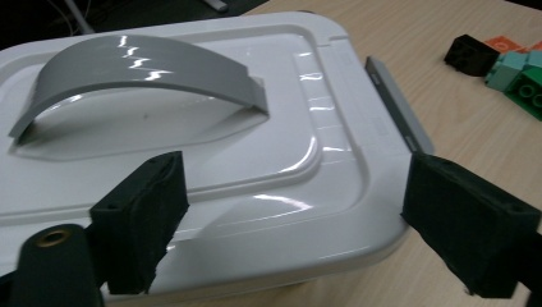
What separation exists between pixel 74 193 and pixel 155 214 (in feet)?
0.196

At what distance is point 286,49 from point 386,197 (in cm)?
12.0

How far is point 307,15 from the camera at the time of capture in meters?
0.198

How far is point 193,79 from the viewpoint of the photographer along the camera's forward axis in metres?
0.120

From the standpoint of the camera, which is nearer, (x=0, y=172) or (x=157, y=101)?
(x=0, y=172)

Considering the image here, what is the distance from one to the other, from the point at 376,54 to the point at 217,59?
313 millimetres

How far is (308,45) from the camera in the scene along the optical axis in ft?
0.601

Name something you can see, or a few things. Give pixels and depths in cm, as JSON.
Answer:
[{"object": "grey latch strip", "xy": [395, 106], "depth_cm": 15.7}, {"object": "grey arched handle", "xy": [139, 70], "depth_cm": 11.2}, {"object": "lid", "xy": [256, 159], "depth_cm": 12.7}]

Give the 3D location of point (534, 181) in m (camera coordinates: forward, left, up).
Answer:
(0.254, -0.243, -0.025)

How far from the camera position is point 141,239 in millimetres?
65

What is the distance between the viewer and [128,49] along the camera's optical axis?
11.7cm

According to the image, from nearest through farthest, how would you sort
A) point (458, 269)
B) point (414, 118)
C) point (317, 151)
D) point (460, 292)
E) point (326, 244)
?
point (458, 269) < point (326, 244) < point (317, 151) < point (414, 118) < point (460, 292)

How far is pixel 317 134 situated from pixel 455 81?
0.981 feet

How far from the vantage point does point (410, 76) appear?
34.8 centimetres

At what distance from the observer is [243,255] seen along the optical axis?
10.0 cm

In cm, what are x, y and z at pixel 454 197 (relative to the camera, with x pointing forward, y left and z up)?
(7.0, -4.7, -1.1)

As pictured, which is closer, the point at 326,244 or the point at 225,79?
the point at 326,244

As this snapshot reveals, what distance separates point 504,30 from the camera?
0.397 metres
